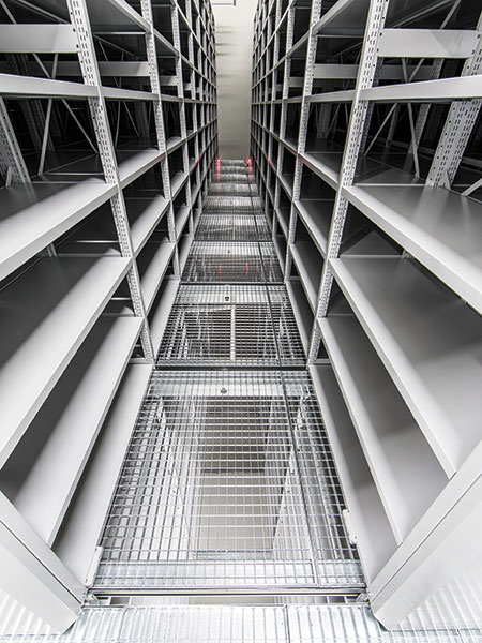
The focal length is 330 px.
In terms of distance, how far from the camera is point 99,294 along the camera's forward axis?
4.29ft

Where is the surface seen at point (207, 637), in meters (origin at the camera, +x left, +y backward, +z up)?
(0.11, -1.04, -0.99)

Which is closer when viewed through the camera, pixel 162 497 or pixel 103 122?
pixel 103 122

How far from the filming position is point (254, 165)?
21.2ft

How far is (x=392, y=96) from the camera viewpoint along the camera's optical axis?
1043 mm

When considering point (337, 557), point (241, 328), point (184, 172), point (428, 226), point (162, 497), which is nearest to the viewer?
point (428, 226)

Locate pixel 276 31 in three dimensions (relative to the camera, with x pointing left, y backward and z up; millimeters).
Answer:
(-345, -3158, 2782)

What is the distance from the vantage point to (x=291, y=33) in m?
2.57

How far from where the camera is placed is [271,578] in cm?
114

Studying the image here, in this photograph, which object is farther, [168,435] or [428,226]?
[168,435]

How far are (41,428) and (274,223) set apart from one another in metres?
2.93

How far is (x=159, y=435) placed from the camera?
1662 millimetres

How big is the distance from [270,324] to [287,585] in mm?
1560

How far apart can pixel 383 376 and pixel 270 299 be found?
1333 millimetres

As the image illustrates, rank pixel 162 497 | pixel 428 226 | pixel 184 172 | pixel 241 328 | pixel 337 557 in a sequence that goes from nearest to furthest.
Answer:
pixel 428 226 < pixel 337 557 < pixel 162 497 < pixel 241 328 < pixel 184 172

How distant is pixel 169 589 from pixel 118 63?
2.72m

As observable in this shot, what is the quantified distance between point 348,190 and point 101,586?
1736 mm

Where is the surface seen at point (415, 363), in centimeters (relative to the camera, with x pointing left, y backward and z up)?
(-53, -99, -13)

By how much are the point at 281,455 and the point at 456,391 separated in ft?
4.67

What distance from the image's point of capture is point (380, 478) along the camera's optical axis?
105 centimetres

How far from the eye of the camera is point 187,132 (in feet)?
11.1

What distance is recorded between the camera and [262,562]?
3.85 feet

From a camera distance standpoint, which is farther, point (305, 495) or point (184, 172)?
point (184, 172)
